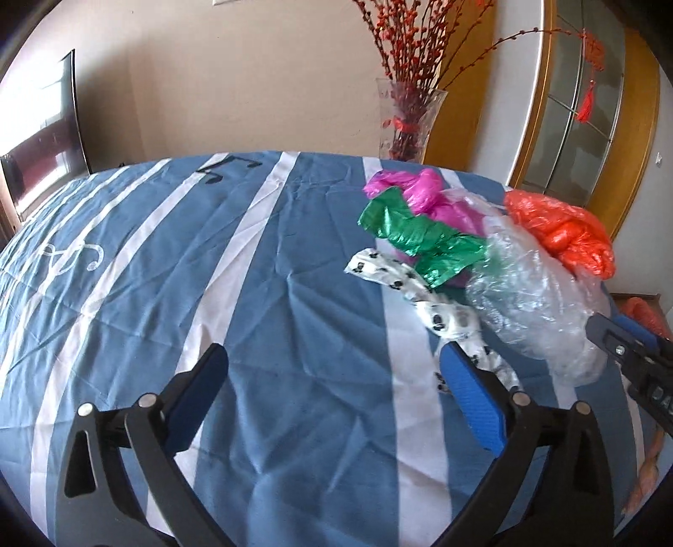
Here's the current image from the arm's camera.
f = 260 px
<question>Tell me the distance between the green bag at column 421, row 236 and the magenta bag at column 421, row 194. (in millimetres) Reply in plain English.</question>
<answer>It comes to 62 mm.</answer>
<question>Which lies at a shorter distance from the camera: the blue-and-white striped cloth at column 295, row 261 or point column 153, row 223? Reply in plain English.</question>
<answer>The blue-and-white striped cloth at column 295, row 261 sits closer.</answer>
<question>What's the depth to point column 490, row 422? (in millimetres) Reply in plain English.</question>
<answer>The camera is 62 mm from point column 490, row 422.</answer>
<question>Give me the depth of the magenta bag at column 421, row 194. (in millimetres) Reply in plain English.</question>
<answer>225 mm.</answer>
<question>How far would I have to move to get from the blue-and-white striped cloth at column 295, row 261 to point column 390, row 415 in a straight line? (in millimetres) Reply in plain English.</question>
<answer>~133 mm</answer>
<question>how far away is point column 412, row 240 from the camera in this shot
(in millimetres) Reply in plain English.</question>
<answer>It's 190 mm away.</answer>
